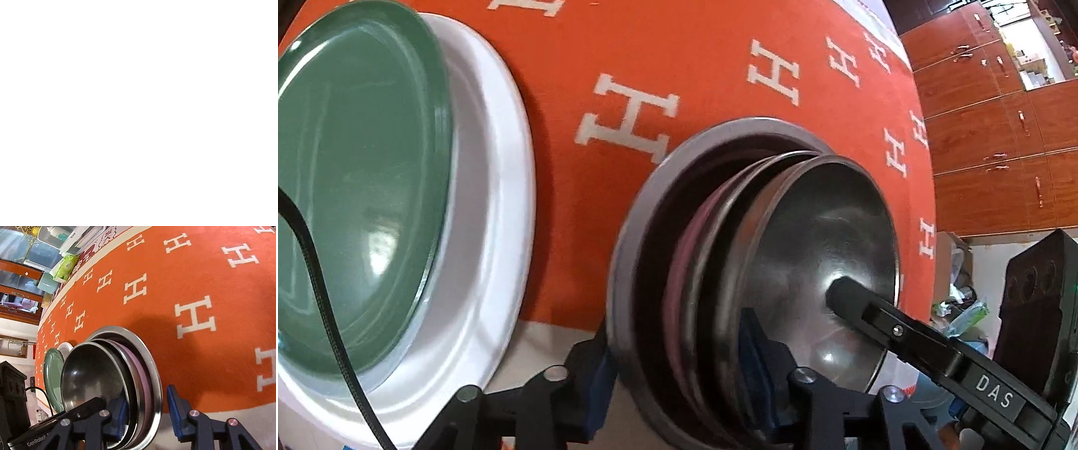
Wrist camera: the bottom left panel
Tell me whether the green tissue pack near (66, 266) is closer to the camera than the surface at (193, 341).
No.
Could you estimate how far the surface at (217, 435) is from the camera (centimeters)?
About 5.2 centimeters from the camera.
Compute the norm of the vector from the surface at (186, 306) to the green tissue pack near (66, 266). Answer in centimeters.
58.0 centimeters
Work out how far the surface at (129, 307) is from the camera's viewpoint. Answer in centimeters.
Approximately 20.4 centimeters.
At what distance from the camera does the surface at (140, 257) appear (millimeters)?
The depth is 222 millimeters.
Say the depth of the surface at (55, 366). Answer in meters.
That's 0.309 meters.
